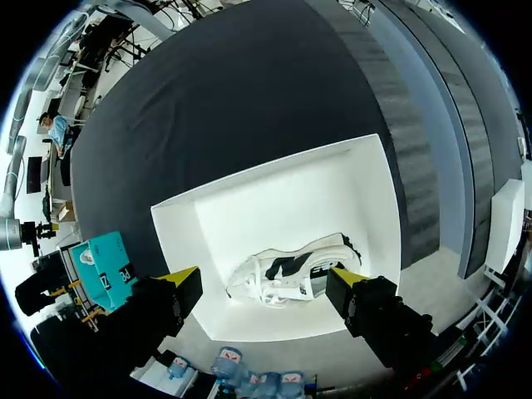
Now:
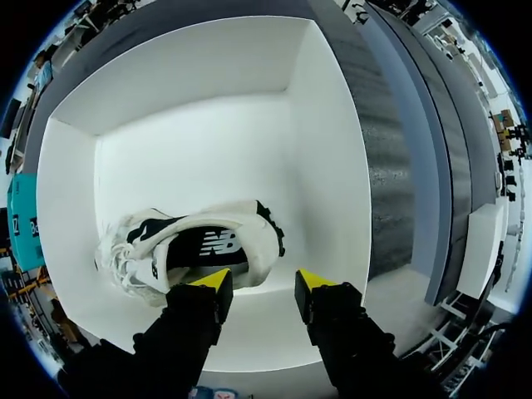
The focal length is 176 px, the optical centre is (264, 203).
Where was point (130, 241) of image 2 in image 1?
[271, 277]
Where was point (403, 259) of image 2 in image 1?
[433, 248]
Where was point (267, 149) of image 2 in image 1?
[342, 198]
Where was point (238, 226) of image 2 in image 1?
[343, 260]
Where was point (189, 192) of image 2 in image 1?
[296, 234]
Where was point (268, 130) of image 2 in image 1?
[340, 185]
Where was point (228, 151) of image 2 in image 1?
[318, 205]
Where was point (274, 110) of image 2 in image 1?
[342, 168]
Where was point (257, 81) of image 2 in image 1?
[329, 152]
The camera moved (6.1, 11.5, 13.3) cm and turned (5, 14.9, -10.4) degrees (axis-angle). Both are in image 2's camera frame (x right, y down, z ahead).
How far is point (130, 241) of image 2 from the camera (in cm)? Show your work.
Same point in image 1: (271, 277)
Lens distortion: too large to triangulate
Depth by eye ~ 15.6 cm
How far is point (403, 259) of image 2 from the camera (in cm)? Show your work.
Same point in image 1: (433, 248)
Lens distortion: too large to triangulate
Depth by eye ~ 25.8 cm
